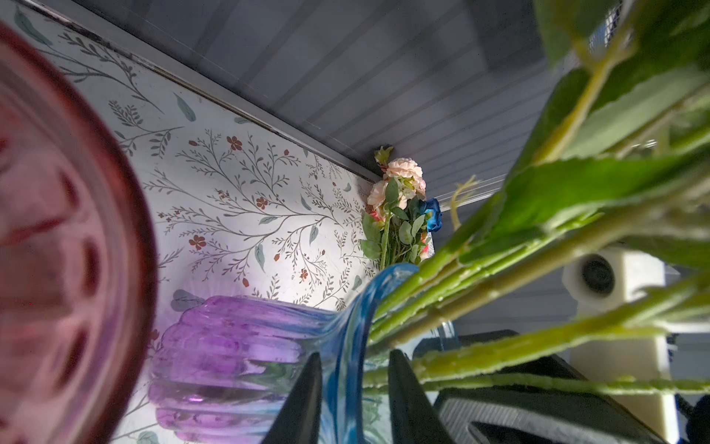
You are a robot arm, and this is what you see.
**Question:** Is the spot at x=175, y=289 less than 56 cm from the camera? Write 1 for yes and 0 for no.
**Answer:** 1

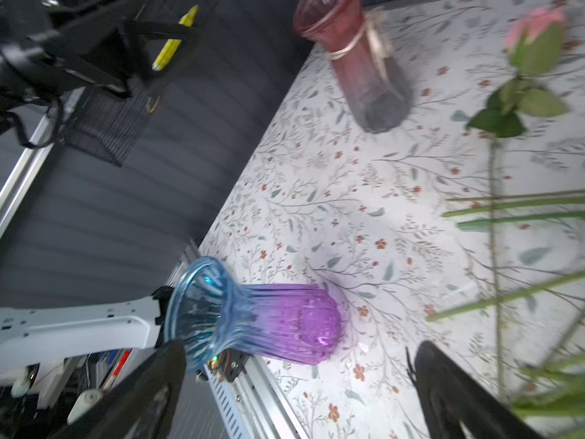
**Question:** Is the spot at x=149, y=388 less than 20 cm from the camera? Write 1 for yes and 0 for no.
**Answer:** 1

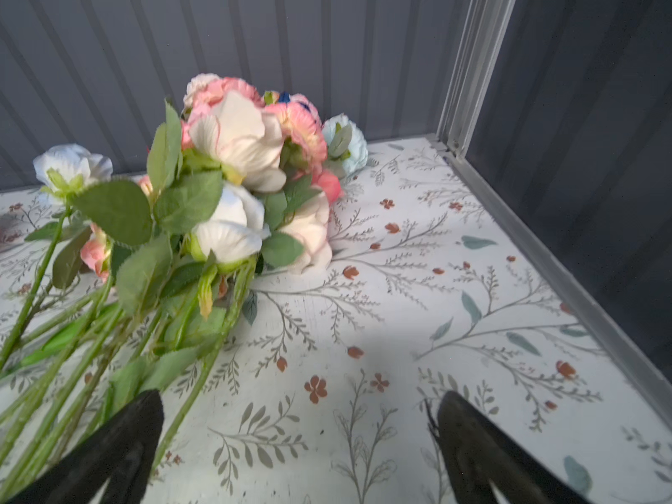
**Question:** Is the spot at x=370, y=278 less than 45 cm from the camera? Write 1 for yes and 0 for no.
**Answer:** 1

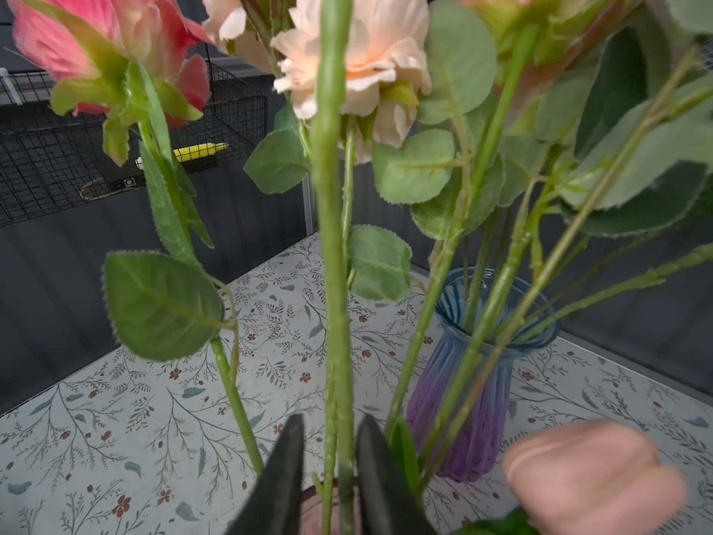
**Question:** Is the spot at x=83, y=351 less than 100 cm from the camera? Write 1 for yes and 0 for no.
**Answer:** 1

